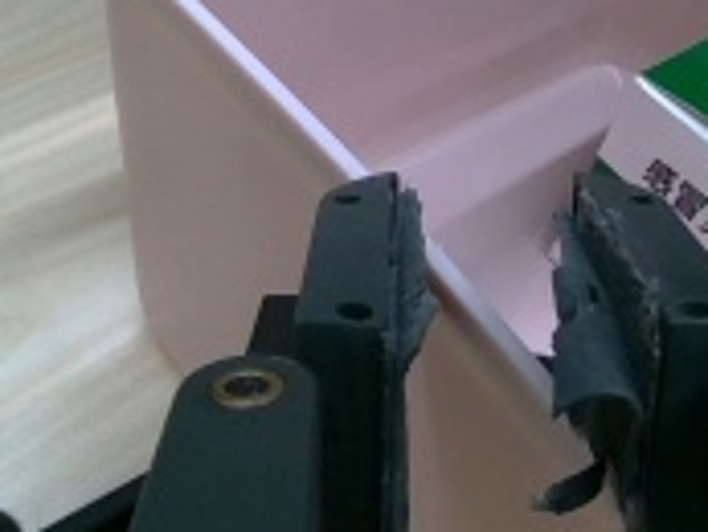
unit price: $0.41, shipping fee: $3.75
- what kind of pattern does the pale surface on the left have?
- light wood grain streaks
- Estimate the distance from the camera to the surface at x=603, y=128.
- 11.7 in
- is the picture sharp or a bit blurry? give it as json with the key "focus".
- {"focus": "a bit blurry"}
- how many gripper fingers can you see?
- there are two gripper fingers.
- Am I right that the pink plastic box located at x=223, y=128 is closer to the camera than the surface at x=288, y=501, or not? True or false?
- false
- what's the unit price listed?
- $0.41
